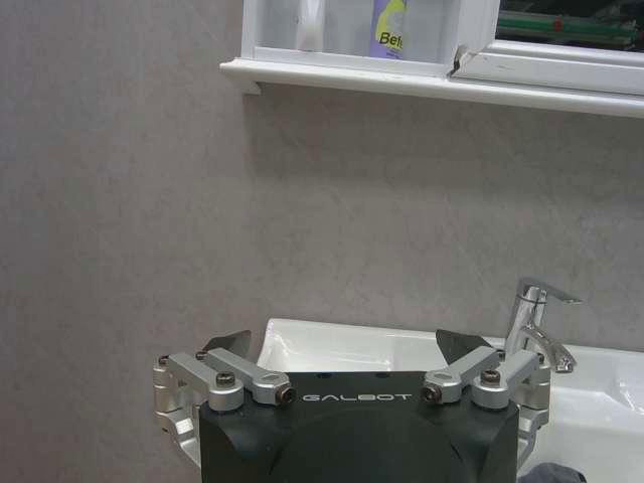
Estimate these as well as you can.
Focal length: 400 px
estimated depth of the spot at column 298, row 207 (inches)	25.4
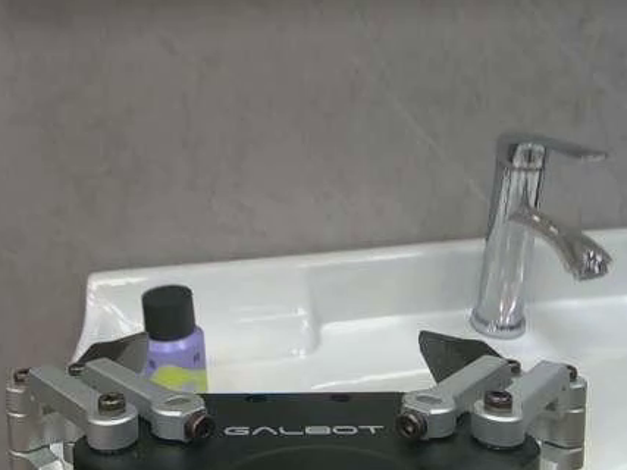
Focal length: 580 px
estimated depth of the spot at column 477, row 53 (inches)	22.4
